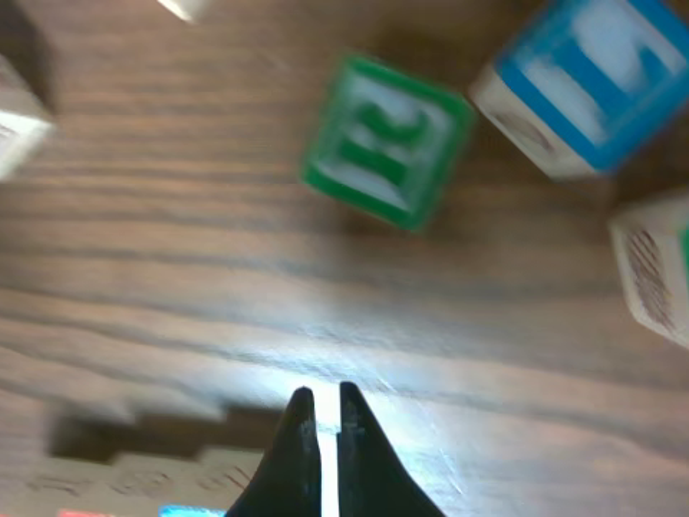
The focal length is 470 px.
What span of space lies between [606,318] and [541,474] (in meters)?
0.05

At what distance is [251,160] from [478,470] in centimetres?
11.4

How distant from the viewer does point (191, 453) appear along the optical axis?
150 millimetres

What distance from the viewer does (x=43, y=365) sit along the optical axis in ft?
0.50

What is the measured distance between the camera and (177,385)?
0.484 feet

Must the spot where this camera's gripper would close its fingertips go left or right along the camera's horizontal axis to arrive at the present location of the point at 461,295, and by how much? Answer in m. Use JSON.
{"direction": "right", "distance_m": 0.039}

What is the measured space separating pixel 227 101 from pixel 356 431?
102mm

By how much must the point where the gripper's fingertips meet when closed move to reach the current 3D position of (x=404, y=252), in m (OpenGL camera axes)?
(0.023, 0.036, -0.040)

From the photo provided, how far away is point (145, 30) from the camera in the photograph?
0.13 m

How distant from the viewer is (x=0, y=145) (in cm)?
13.1

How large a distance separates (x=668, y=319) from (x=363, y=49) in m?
0.10

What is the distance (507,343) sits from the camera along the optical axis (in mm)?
135

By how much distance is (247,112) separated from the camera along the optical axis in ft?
0.44

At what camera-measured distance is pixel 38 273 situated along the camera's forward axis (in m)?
0.15

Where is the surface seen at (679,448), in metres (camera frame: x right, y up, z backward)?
(0.092, -0.052, -0.134)

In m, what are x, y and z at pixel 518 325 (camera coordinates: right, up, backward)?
(0.049, -0.019, -0.134)

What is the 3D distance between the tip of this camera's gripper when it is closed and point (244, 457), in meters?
0.07

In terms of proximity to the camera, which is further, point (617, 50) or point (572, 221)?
point (572, 221)

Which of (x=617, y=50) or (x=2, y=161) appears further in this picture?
(x=2, y=161)

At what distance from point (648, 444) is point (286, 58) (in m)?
0.15

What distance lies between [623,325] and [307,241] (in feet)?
0.29

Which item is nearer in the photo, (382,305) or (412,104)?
(412,104)

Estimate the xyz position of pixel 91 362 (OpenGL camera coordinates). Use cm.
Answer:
(-8.5, -3.5, -15.0)

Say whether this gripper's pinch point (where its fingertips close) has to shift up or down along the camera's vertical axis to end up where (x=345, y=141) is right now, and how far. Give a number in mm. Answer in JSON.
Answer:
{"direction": "up", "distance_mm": 60}

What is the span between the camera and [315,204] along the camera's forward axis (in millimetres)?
136
